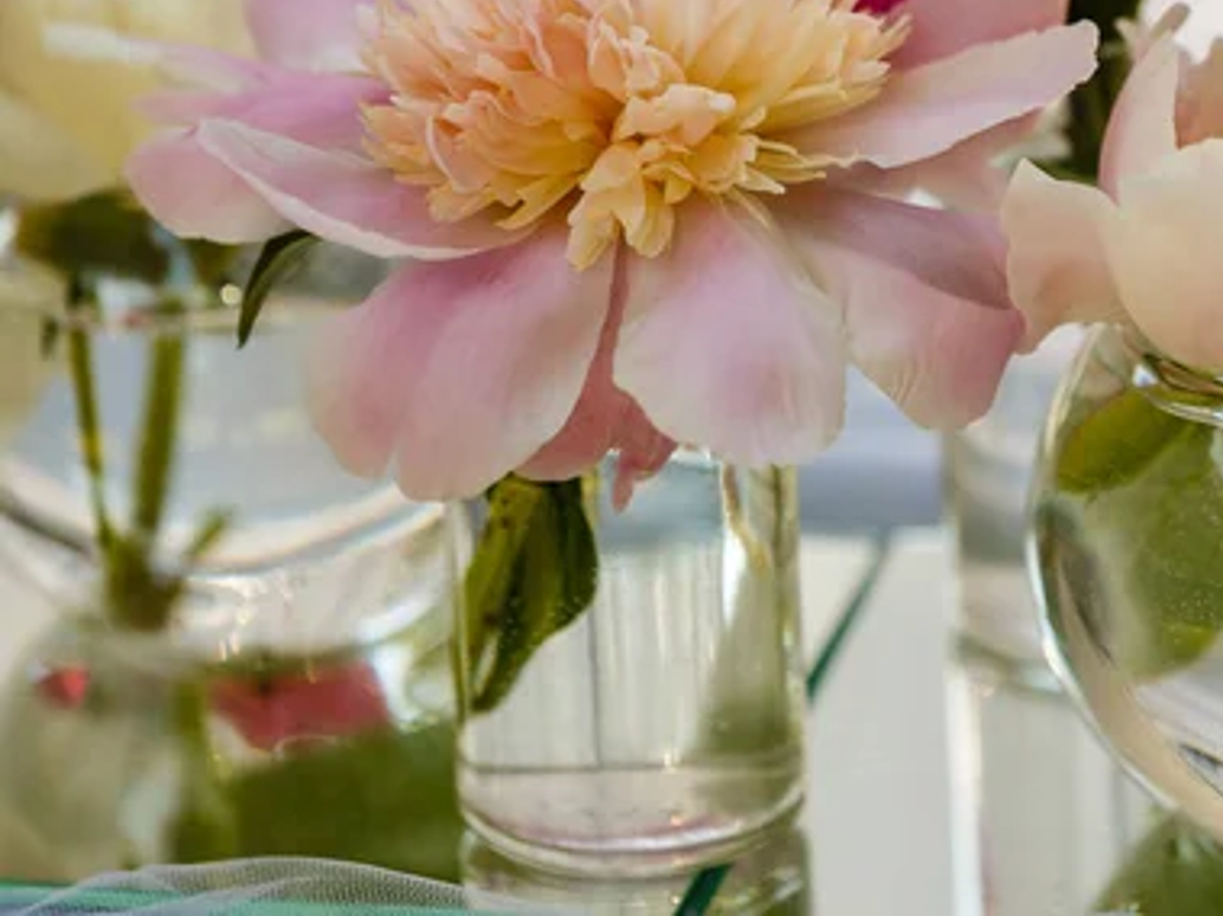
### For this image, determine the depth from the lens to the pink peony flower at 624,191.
~27.1 inches.

